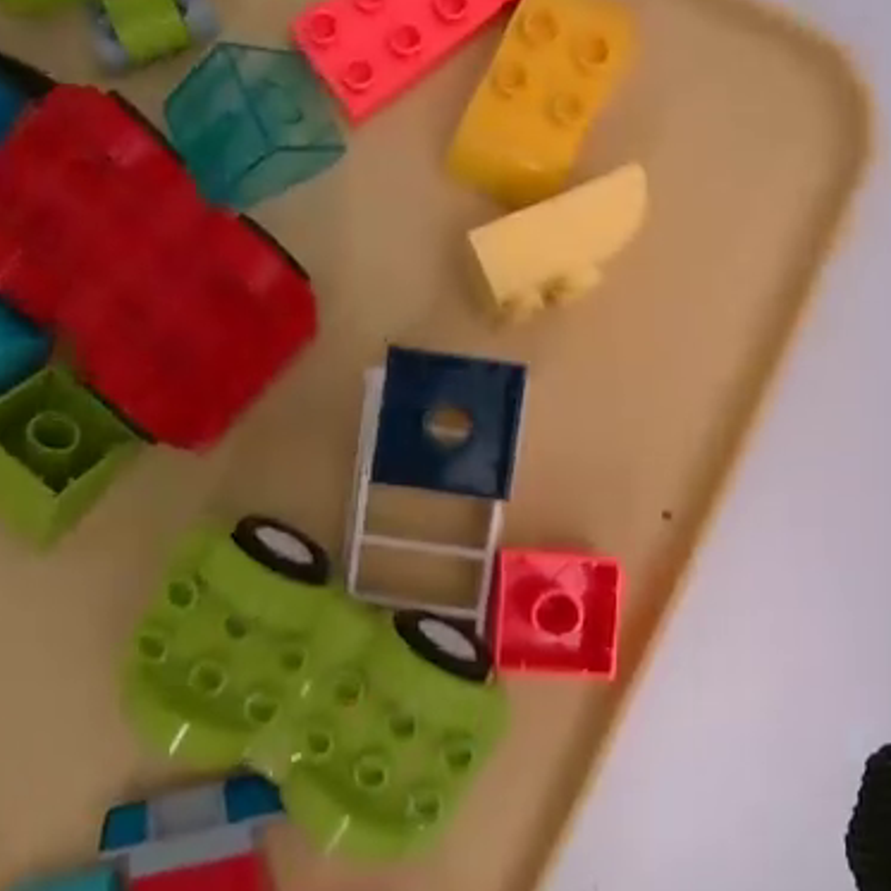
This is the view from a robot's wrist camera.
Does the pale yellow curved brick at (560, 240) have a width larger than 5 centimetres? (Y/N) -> N
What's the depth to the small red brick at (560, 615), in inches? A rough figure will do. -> 10 inches
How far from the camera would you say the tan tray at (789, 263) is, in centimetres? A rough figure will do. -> 26 centimetres
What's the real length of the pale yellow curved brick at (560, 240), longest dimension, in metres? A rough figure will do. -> 0.05 metres
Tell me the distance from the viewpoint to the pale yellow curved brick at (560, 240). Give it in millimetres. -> 238 millimetres
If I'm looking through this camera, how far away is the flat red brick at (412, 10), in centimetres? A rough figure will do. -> 26 centimetres
